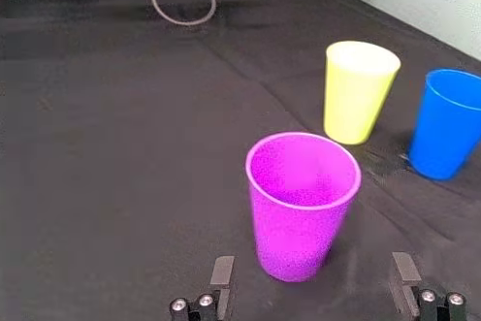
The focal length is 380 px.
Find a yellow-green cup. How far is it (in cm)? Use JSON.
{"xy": [350, 79], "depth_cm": 31.9}
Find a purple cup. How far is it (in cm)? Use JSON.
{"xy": [303, 176], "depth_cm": 24.7}
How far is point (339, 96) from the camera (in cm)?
33.8
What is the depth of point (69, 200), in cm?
28.0
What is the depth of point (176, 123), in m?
0.368
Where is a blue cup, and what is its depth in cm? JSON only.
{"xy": [469, 96], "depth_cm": 33.9}
